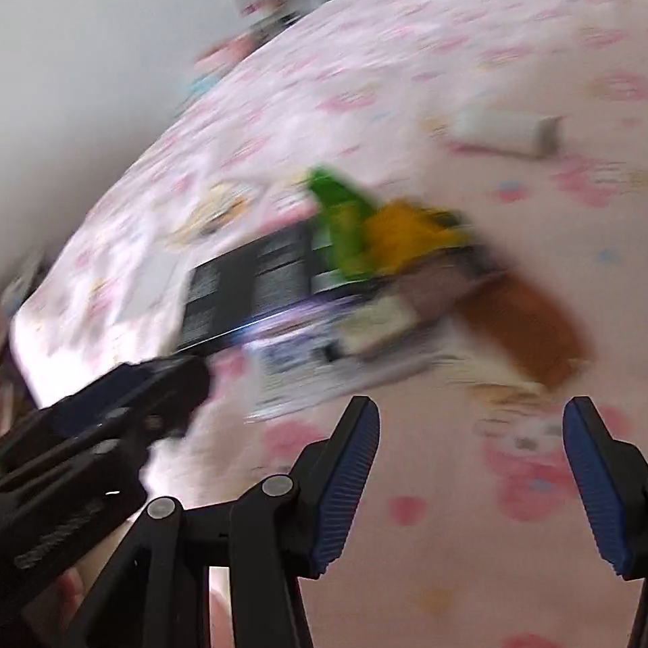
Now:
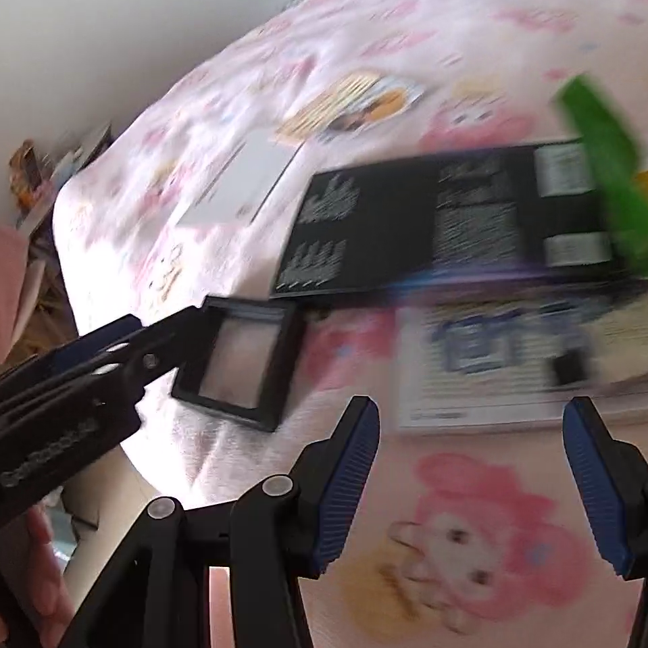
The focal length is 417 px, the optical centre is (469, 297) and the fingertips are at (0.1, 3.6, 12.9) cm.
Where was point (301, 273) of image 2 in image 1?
[190, 334]
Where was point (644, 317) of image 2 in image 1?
[372, 310]
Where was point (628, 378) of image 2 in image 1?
[365, 350]
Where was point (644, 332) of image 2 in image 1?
[372, 319]
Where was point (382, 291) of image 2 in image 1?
[231, 334]
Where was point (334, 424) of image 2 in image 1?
[217, 422]
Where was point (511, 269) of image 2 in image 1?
[298, 301]
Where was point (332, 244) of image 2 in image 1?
[206, 312]
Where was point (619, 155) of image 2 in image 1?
[352, 210]
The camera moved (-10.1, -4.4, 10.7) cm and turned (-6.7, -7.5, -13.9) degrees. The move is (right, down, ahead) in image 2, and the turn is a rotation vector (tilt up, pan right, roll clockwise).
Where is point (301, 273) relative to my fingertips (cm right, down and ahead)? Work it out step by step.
Same point in image 1: (190, 334)
Lens distortion: too large to triangulate
Depth ≈ 21.5 cm
Right of the camera ≈ -9.2 cm
Down from the camera ≈ -1.3 cm
Offset = (right, down, depth) - fingertips = (-9.2, -1.3, 21.5) - (0.1, 3.6, 12.9) = (-9.3, -4.9, 8.6) cm
If I closed now, would that point be between the fingertips? no
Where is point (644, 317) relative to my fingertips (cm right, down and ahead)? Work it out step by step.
Same point in image 1: (372, 310)
Lens distortion: small
Without the rotation = (372, 310) rotated by (6.7, 7.5, 13.9) degrees = (433, 245)
Shift in x = 433 - 644 = -211 px
Pixels from centre = 433 - 469 = -36 px
Depth = (focal length × move right - pixels from centre × move ahead) / shift = (417 × (-10.1) - (-36) × 10.7) / (-211) = (-4211.7 - (-385.2)) / (-211) = -3826.5 / (-211) = 18.1 cm
Right of the camera ≈ 8.1 cm
Down from the camera ≈ 1.0 cm
Offset = (right, down, depth) - fingertips = (8.1, 1.0, 18.1) - (0.1, 3.6, 12.9) = (8.0, -2.6, 5.2) cm
If I closed now, would that point be between the fingertips? no
